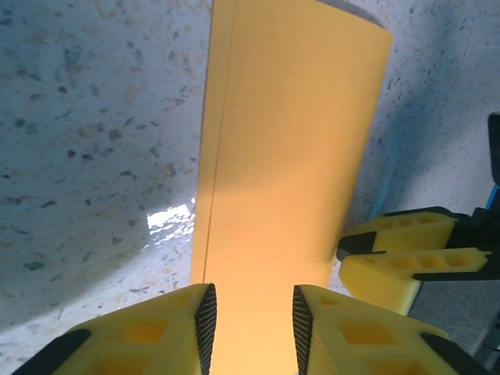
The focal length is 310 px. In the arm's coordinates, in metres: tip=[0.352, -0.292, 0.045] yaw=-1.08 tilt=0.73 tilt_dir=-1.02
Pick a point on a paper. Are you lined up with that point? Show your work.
Paper: pixel (298, 66)
Going straight down, the gripper lands at: (197, 250)
Gap right in the picture ≈ 0.050 m
Gap up in the picture ≈ 0.063 m
Picture right, in the arm's axes = (cos(yaw), sin(yaw)) = (cos(-1.08), sin(-1.08)) = (0.471, -0.882)
Picture up, in the arm's axes = (-sin(yaw), cos(yaw)) = (0.882, 0.471)
Move = gap right × picture right + gap up × picture up = 0.050 × (0.471, -0.882) + 0.063 × (0.882, 0.471) = (0.079, -0.014) m
New position = tip + move = (0.352, -0.292) + (0.079, -0.014) = (0.431, -0.306) m
Length of the move = √(0.079² + (-0.014)²) = 0.080 m
Lined up (within 0.02 m)? 0.080 ≥ 0.02, so no
